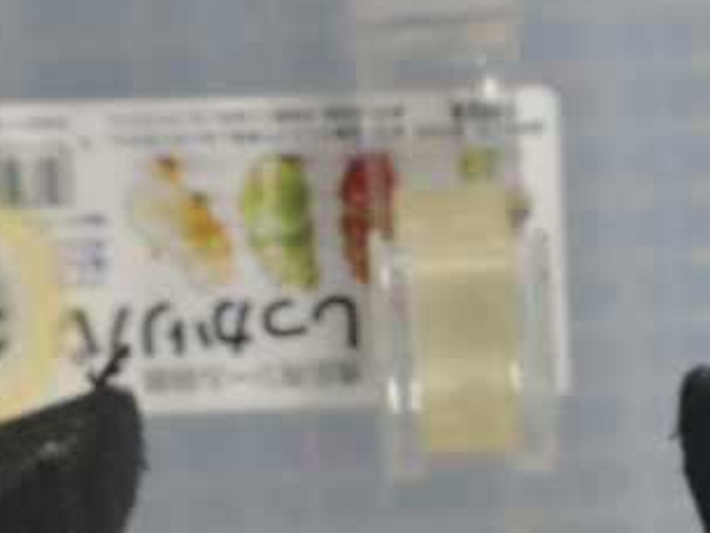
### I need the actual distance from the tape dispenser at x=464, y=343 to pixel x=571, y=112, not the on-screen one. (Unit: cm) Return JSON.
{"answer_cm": 6}

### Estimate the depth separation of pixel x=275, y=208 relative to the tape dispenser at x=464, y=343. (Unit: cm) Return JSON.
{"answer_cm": 3}

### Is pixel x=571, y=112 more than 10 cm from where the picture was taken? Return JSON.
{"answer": true}

